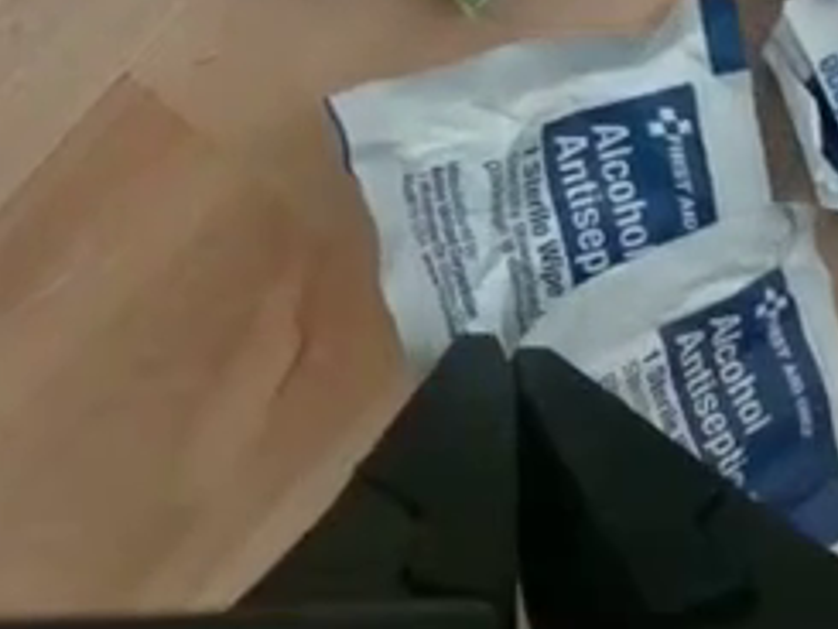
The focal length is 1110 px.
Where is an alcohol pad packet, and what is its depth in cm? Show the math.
Location: (552, 155)
Edge pixels: (377, 233), (758, 122)
Apparent size = √((758 − 377)² + (233 − 122)²) = 397 px
Actual size ≈ 4.5 cm
Distance from the camera = focal length × actual size / apparent size = 1110 × 4.5 / 397 = 12.6 cm
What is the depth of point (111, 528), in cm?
11.9
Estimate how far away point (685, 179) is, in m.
0.123
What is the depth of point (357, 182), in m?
0.117
